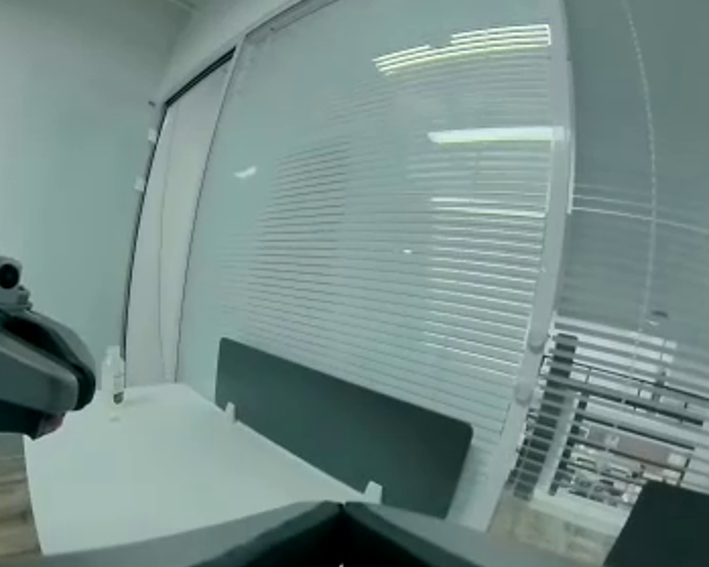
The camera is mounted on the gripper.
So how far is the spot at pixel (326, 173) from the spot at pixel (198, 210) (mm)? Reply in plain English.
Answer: The Euclidean distance from the spot at pixel (326, 173) to the spot at pixel (198, 210) measures 664 mm.
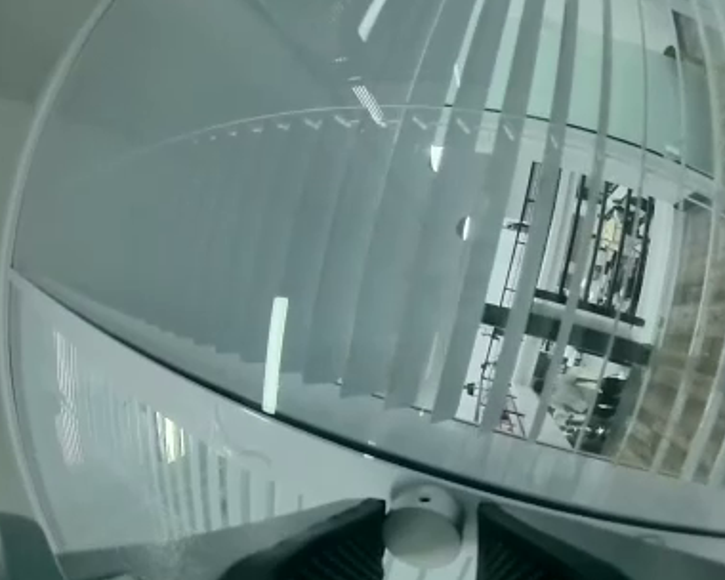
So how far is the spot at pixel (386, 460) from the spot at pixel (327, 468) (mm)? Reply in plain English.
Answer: The Euclidean distance from the spot at pixel (386, 460) to the spot at pixel (327, 468) measures 27 mm.
